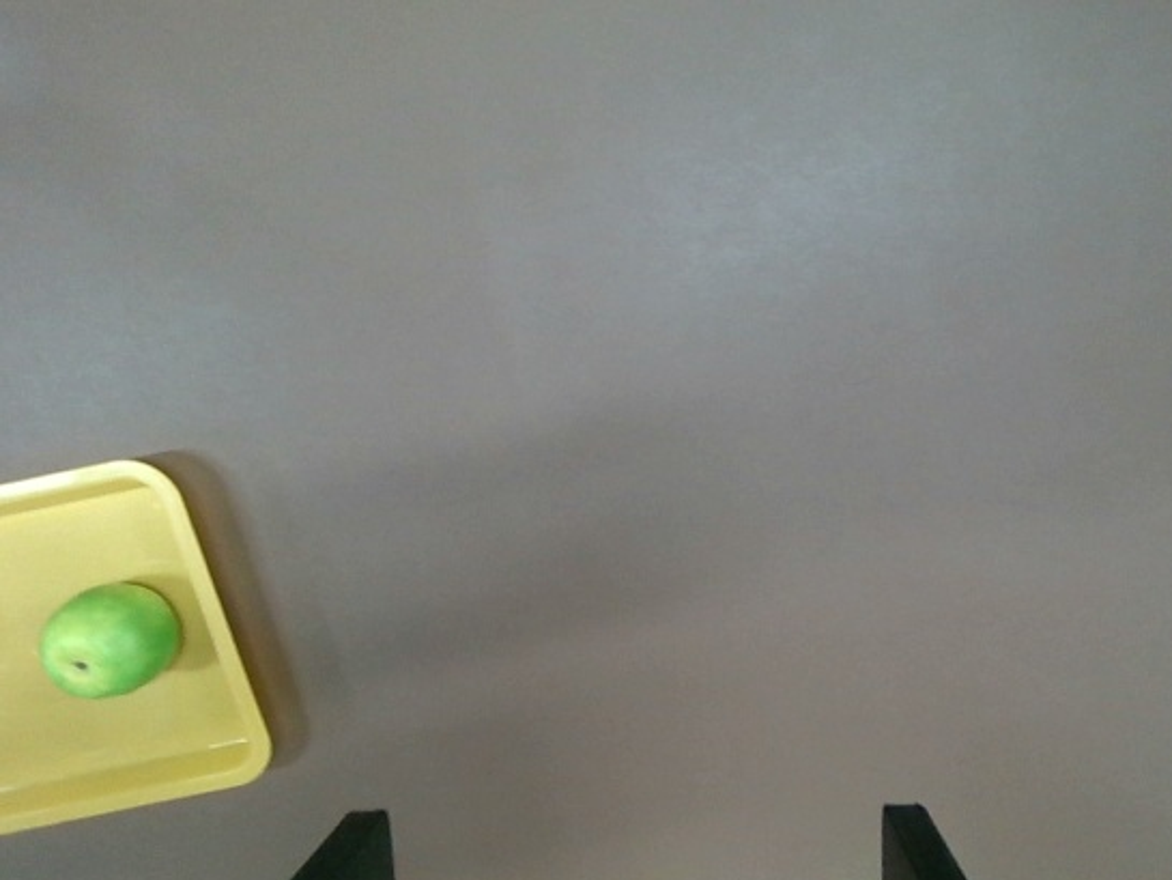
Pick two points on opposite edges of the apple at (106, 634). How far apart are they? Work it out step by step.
Real span ≈ 7.6 cm
Edge pixels: (86, 593), (134, 689)
Apparent span = √((134 - 86)² + (689 - 593)²) = 107 px
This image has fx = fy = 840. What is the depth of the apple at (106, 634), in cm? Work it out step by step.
Depth = focal length · real span / apparent span = 840 · 7.6 / 107 = 59.7 cm
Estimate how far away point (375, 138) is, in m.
0.562
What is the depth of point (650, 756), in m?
0.684
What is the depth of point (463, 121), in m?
0.561
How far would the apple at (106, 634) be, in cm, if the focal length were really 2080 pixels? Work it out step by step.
Depth = focal length · real span / apparent span = 2080 · 7.6 / 107 = 147.7 cm
